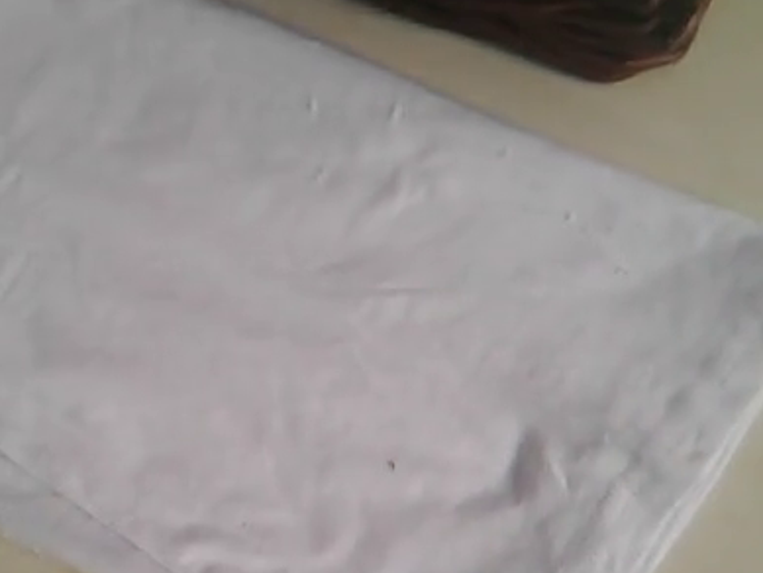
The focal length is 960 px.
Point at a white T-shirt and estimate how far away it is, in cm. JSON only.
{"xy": [289, 320], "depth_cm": 37.9}
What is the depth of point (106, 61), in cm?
41.6
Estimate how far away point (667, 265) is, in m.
0.342
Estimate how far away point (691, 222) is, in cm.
34.2
